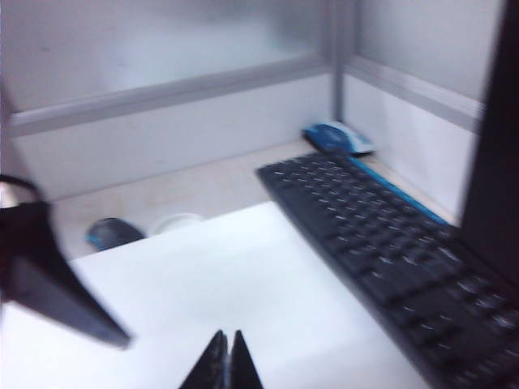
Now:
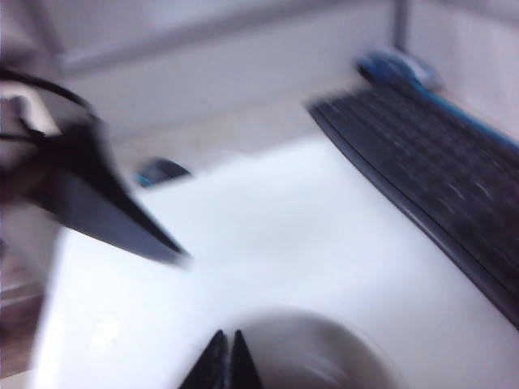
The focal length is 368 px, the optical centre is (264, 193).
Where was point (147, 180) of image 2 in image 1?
[99, 239]
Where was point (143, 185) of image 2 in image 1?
[94, 244]
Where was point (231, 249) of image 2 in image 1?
[177, 313]
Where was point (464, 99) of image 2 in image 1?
[394, 168]
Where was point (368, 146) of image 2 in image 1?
[308, 212]
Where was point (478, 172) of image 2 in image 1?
[400, 238]
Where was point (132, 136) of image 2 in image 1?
[83, 194]
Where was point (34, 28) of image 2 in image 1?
out of view
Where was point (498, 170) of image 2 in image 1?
[417, 237]
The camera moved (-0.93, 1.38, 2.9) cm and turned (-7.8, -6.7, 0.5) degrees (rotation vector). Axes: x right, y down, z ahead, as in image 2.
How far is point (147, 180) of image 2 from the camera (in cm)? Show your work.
Same point in image 1: (99, 239)
Lens distortion: small
Corrected for the turn = (99, 239) rotated by (7.8, 6.7, -0.5) degrees = (150, 189)
Disparity in y = 189 - 180 = 9 px, too small to triangulate
Depth by eye ≈ 51.3 cm
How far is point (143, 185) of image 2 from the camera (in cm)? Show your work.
Same point in image 1: (94, 244)
Lens distortion: small
Corrected for the turn = (94, 244) rotated by (7.8, 6.7, -0.5) degrees = (145, 194)
Disparity in y = 194 - 185 = 9 px, too small to triangulate
Depth by eye ≈ 51.7 cm
